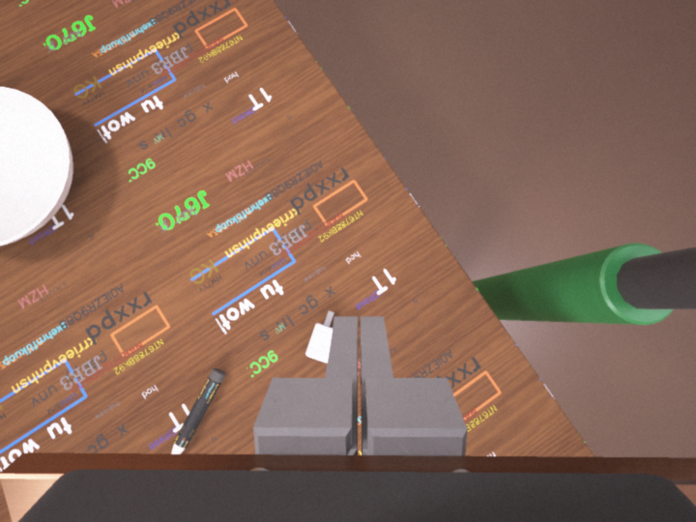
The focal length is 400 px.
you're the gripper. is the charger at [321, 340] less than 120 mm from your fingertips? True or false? false
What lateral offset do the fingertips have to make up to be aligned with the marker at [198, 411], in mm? Maybe 161 mm to the left.
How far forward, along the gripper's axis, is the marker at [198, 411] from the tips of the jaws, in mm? Approx. 222 mm.
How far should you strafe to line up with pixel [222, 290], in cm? Looks like 14.8 cm to the left.
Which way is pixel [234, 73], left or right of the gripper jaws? Confirmed: left.
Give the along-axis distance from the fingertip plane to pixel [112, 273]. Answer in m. 0.284 m from the fingertips.
